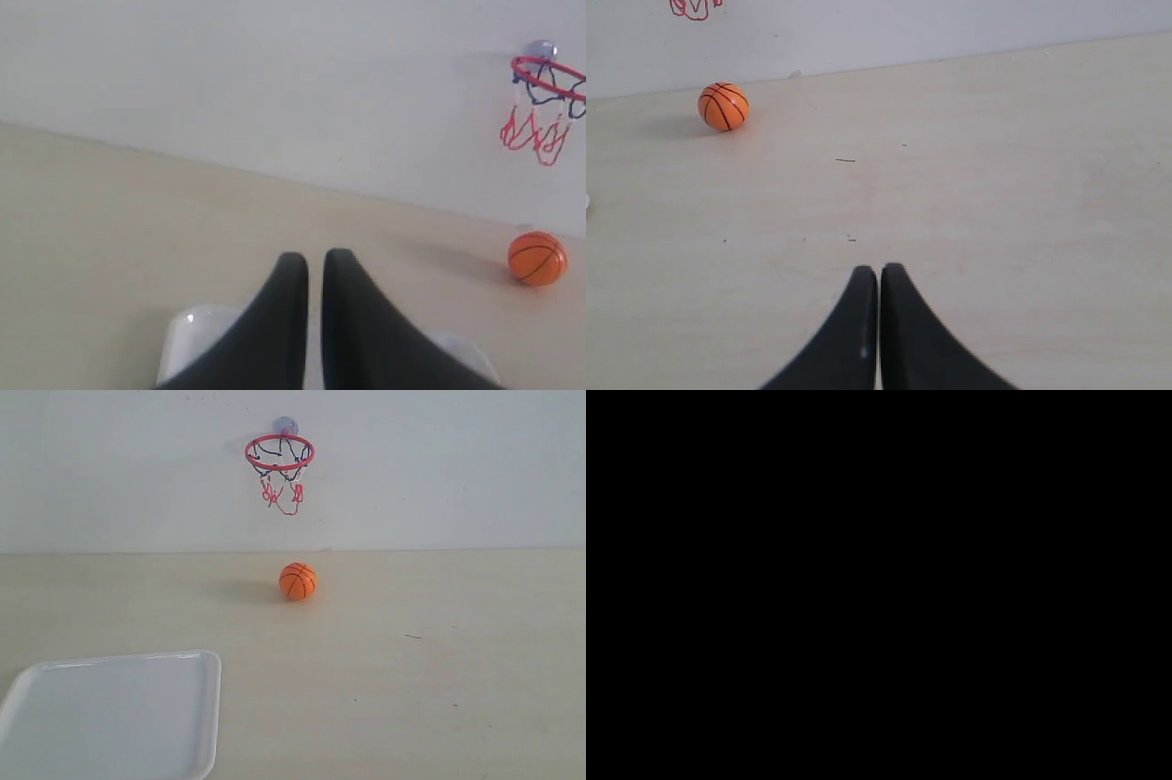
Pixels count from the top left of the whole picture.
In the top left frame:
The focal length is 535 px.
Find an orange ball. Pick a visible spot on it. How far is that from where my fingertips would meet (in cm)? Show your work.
Where the fingertips would meet: at (323, 313), depth: about 12.0 cm
Orange ball: at (537, 259), depth: about 58.0 cm
Forward = object depth - fingertip depth = 58.0 - 12.0 = 46.0 cm
Right of the fingertips: about 23.6 cm
Down from the fingertips: about 6.4 cm
Total distance = sqrt(forward^2 + right^2 + down^2) = sqrt(46.0^2 + 23.6^2 + 6.4^2) = 52.1 cm
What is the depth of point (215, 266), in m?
0.501
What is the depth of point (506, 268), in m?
0.619
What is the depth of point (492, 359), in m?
0.466
